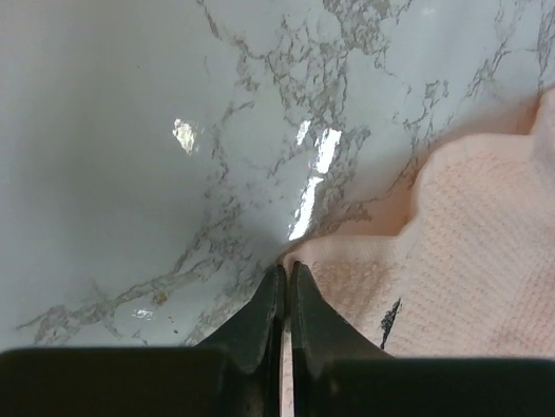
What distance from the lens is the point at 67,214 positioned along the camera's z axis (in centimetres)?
11.1

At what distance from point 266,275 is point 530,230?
15.4 centimetres

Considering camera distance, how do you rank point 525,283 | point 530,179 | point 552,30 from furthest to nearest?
point 525,283 > point 530,179 > point 552,30

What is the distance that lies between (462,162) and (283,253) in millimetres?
87

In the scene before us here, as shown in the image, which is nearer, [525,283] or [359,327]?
[359,327]

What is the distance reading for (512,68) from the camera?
6.51 inches

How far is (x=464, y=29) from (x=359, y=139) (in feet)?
0.183

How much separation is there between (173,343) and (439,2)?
0.482 ft

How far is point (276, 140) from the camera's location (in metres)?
0.131

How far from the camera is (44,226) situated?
0.110 metres

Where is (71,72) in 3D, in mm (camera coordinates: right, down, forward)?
(-49, -32, 100)

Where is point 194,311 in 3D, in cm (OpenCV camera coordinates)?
(-2.8, 3.6, 14.2)

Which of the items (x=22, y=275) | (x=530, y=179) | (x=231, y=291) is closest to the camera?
(x=22, y=275)

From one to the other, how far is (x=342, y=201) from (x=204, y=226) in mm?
52

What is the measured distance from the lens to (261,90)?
0.122 metres

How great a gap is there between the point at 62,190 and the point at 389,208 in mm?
115

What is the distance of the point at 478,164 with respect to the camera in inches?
6.92

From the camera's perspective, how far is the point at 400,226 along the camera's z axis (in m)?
0.171

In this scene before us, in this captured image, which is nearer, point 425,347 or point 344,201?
point 344,201

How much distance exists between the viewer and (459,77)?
0.507ft

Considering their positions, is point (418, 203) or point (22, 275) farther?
point (418, 203)

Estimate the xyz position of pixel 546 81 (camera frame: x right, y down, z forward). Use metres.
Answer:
(0.118, -0.056, 0.178)

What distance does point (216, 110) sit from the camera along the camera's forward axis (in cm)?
11.9
